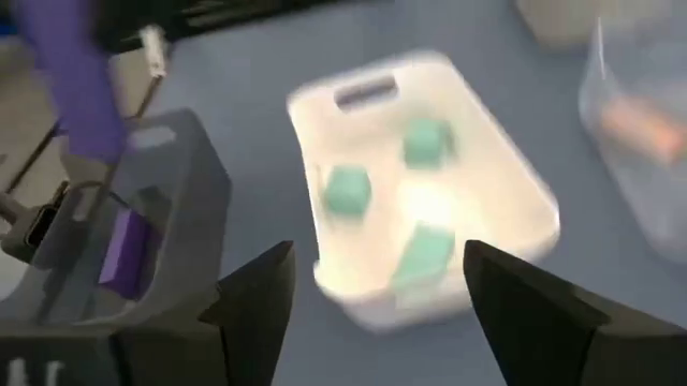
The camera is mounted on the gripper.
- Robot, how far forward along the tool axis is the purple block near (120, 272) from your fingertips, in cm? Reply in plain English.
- The remaining forward travel before the fingers are even with the purple block near (120, 272) is 14.9 cm.
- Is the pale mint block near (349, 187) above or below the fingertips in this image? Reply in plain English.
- In the image, the pale mint block near (349, 187) is above the fingertips.
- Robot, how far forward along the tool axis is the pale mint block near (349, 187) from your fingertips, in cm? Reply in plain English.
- The remaining forward travel before the fingers are even with the pale mint block near (349, 187) is 16.5 cm.
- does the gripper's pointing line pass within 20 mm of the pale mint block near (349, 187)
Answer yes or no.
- no
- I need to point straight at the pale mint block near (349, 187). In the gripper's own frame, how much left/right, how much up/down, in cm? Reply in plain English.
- The alignment correction needed for the pale mint block near (349, 187) in the gripper frame is 0.8 cm to the left and 3.5 cm down.
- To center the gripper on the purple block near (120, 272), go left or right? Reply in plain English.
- Horizontally, the purple block near (120, 272) is offset from the gripper to the left.
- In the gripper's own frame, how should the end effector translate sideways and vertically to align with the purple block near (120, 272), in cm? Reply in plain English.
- The in-plane displacement from the gripper axis to the purple block near (120, 272) amounts to 19.9 cm to the left and 10.6 cm down.
